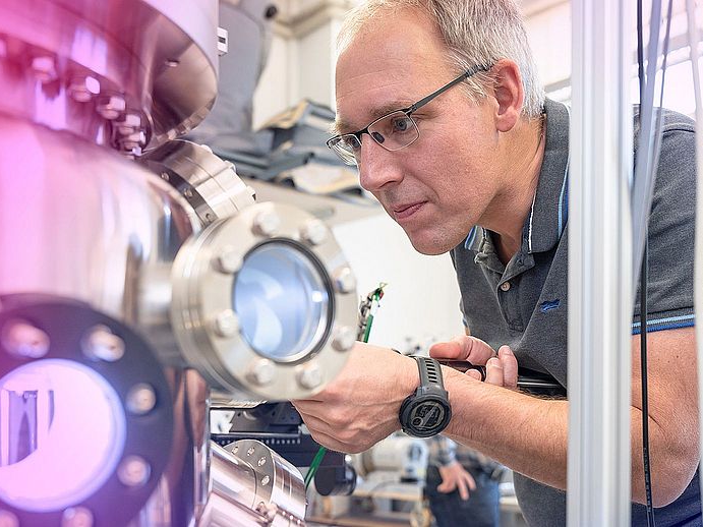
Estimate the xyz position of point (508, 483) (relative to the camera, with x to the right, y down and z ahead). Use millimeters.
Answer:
(770, 1082, 4283)

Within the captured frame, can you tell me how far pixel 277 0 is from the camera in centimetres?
441

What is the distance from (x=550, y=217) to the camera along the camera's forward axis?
3.79ft

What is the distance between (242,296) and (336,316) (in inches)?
1.8

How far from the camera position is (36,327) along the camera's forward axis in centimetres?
38

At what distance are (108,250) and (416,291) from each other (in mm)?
4548

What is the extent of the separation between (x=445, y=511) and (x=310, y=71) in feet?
7.65

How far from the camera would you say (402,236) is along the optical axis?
199 inches

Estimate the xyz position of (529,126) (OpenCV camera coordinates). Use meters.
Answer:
(0.26, -0.20, 1.26)

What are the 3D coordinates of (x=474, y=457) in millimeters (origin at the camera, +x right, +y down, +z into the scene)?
(563, 886, 3988)

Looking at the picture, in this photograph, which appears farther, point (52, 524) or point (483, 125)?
point (483, 125)

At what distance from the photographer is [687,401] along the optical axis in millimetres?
915

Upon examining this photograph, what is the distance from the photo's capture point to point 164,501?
447 mm

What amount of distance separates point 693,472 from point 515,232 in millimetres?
435

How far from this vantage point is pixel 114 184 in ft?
1.45

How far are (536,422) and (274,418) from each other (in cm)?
34

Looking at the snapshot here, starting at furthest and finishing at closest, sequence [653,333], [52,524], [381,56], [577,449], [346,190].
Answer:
[346,190]
[381,56]
[653,333]
[577,449]
[52,524]

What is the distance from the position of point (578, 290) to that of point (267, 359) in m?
0.20

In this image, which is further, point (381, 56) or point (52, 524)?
point (381, 56)

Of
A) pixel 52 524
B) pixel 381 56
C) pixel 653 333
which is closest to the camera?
pixel 52 524

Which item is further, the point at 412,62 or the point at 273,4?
the point at 273,4

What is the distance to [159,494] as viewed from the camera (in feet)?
1.45

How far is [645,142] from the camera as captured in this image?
54cm
